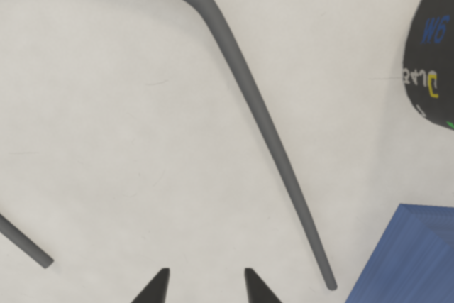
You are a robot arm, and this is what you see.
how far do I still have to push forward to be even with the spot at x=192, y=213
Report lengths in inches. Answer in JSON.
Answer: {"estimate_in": 1.2}
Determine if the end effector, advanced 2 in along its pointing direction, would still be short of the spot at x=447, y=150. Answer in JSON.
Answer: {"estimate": false}
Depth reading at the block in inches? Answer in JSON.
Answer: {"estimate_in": 4.3}
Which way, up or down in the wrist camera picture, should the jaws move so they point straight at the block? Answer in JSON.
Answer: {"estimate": "down"}
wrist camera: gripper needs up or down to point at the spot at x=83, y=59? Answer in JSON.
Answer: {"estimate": "up"}
